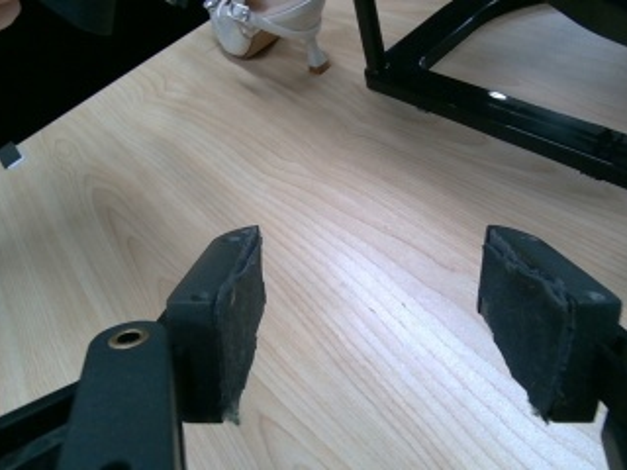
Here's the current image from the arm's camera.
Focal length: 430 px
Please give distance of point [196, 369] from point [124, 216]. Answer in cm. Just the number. 31.8
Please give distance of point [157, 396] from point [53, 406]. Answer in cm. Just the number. 2.1
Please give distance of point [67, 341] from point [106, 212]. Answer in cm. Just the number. 11.6
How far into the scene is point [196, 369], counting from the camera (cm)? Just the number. 7.0
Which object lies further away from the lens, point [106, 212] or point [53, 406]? point [106, 212]
